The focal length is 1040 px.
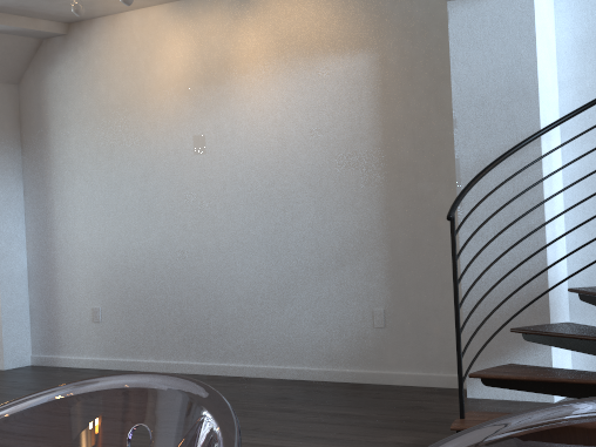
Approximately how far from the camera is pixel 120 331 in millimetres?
8932

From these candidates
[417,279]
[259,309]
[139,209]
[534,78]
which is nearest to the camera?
[534,78]

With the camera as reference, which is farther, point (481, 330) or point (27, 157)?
point (27, 157)

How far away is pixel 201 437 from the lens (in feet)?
3.85

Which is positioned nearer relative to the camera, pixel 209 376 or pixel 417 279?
pixel 417 279

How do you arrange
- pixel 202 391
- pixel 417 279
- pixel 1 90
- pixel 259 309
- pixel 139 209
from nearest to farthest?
1. pixel 202 391
2. pixel 417 279
3. pixel 259 309
4. pixel 139 209
5. pixel 1 90

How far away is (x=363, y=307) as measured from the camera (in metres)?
7.43

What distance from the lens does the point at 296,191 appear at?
7758mm

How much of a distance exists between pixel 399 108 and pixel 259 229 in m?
1.52

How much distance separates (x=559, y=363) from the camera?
633 centimetres

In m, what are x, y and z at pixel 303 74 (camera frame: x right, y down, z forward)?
(0.04, -1.10, 7.68)

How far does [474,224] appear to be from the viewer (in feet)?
21.4

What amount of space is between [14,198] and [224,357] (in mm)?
2678

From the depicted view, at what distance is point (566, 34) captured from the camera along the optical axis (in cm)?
644

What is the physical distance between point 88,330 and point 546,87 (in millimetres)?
4722

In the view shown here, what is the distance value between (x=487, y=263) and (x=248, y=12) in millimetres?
2855

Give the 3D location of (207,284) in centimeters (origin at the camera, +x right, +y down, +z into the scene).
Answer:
(-72, 48, 832)

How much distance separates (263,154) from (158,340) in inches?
73.8

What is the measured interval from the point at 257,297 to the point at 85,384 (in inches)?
264

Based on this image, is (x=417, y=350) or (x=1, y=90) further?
(x=1, y=90)

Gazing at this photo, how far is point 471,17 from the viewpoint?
6504mm

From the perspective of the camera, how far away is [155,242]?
865 cm

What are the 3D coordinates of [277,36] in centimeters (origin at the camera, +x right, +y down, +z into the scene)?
(-15, -140, 782)
